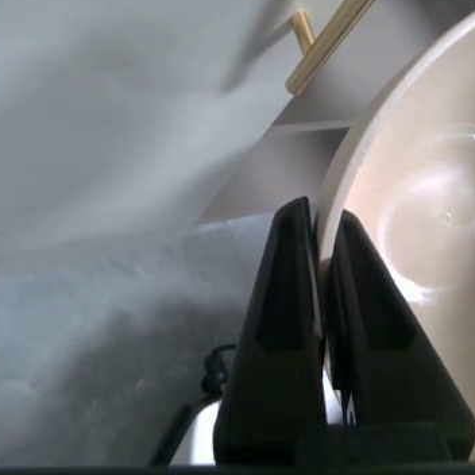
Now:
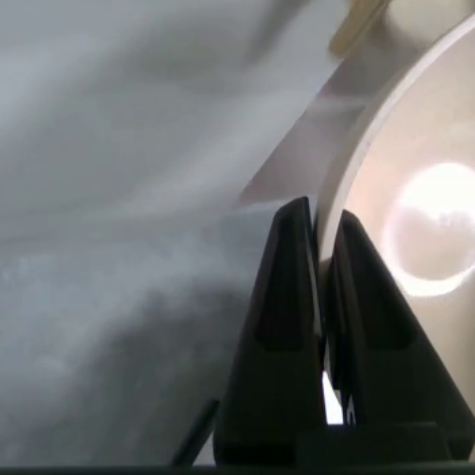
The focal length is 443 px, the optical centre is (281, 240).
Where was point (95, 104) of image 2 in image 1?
[85, 132]
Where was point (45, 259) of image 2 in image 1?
[7, 283]
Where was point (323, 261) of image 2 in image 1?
on the gripper
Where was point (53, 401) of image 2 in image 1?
[18, 425]
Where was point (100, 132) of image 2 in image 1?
[85, 156]
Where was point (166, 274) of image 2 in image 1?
[131, 293]
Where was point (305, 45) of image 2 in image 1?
[267, 81]
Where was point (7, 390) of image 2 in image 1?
out of view
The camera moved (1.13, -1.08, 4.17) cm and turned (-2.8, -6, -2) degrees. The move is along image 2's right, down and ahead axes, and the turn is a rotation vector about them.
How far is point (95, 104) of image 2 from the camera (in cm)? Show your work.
In image 1: (85, 132)
Lens distortion: small
Without the rotation = (85, 132) rotated by (2.8, 6, 2) degrees = (140, 108)
Disparity in x = 140 - 95 = 45 px
Pixels from centre = 140 - 281 = -141 px
Depth = (focal length × move right - pixels from centre × move ahead) / disparity = (443 × 1.13 - (-141) × 4.17) / 45 = (500.59 - (-587.97)) / 45 = 1088.56 / 45 = 24.2 cm
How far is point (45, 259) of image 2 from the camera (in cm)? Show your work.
In image 1: (7, 283)
Lens distortion: small
Without the rotation = (7, 283) rotated by (2.8, 6, 2) degrees = (67, 251)
Disparity in x = 67 - 45 = 22 px
Pixels from centre = 67 - 281 = -214 px
Depth = (focal length × move right - pixels from centre × move ahead) / disparity = (443 × 1.13 - (-214) × 4.17) / 22 = (500.59 - (-892.38)) / 22 = 1392.97 / 22 = 63.3 cm
